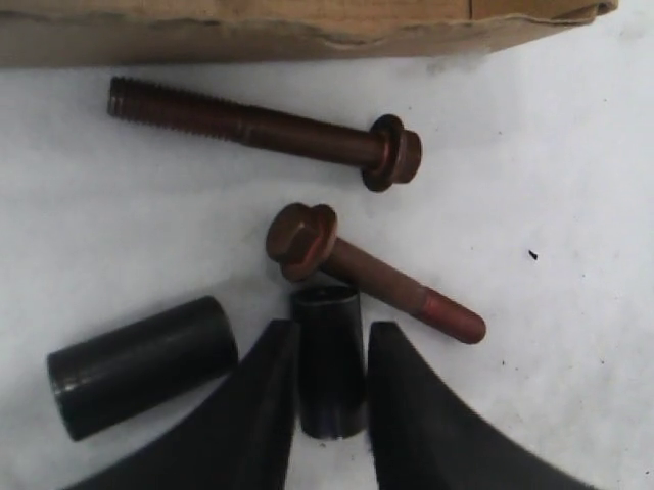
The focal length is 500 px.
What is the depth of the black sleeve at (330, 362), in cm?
11.1
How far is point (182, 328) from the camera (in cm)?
10.6
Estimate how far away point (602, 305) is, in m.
0.184
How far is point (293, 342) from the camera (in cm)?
10.3
